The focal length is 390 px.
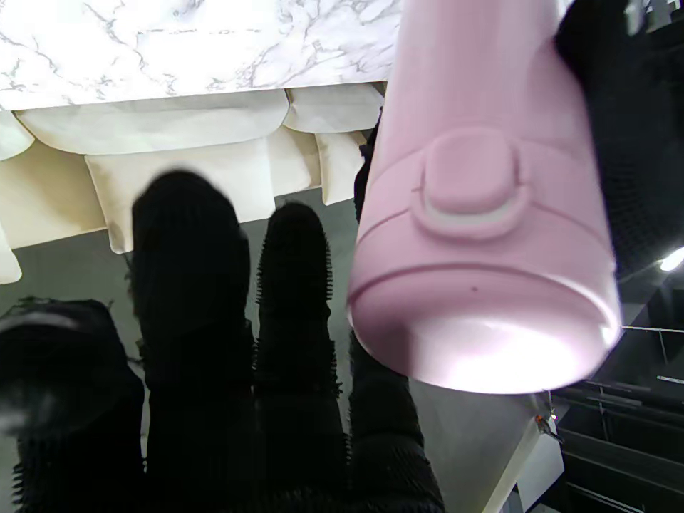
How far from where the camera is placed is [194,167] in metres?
0.631

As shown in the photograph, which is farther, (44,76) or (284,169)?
(284,169)

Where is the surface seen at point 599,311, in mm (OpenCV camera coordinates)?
(54, 12, 90)

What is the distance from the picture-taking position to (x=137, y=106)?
54.8 centimetres

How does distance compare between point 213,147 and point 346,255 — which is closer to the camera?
point 213,147

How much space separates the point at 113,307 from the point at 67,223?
13.5 cm

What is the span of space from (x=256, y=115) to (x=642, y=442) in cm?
343.6

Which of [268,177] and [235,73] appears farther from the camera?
[268,177]

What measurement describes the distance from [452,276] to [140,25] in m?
0.341

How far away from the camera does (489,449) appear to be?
1097mm

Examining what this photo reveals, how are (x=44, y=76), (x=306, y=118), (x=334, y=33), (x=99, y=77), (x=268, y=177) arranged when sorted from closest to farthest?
1. (x=44, y=76)
2. (x=99, y=77)
3. (x=334, y=33)
4. (x=268, y=177)
5. (x=306, y=118)

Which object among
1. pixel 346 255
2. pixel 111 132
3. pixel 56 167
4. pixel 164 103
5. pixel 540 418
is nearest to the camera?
pixel 56 167

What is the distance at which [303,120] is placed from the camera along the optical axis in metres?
0.776

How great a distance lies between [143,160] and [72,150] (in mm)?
101

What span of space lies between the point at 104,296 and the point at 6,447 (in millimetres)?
214

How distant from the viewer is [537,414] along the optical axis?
4.305 feet

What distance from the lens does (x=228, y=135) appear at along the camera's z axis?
0.661 meters

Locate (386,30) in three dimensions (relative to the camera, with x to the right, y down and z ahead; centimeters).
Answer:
(5.1, -27.2, 48.2)

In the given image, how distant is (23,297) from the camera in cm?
44.9

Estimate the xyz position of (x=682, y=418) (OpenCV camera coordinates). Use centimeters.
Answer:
(229.2, 110.6, 293.9)

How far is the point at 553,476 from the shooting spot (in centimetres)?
252.9

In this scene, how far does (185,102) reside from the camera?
0.599 m
